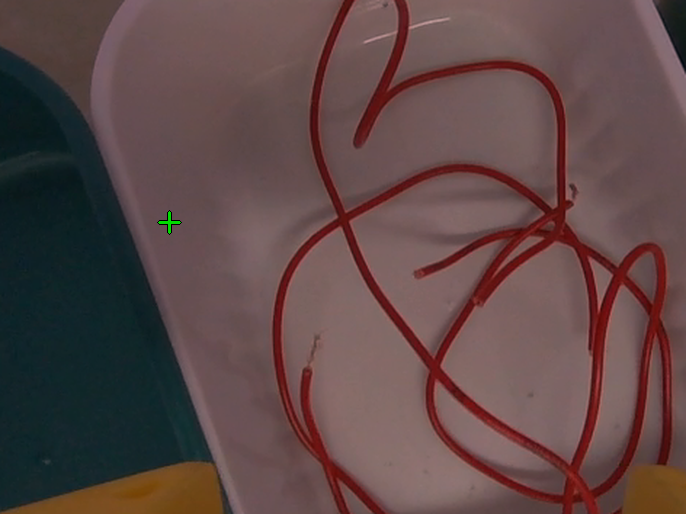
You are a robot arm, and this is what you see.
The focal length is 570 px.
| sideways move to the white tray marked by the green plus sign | Left 7.7 centimeters |
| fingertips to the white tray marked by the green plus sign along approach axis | 8.9 centimeters |
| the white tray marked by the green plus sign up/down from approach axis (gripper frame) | Up 0.3 centimeters |
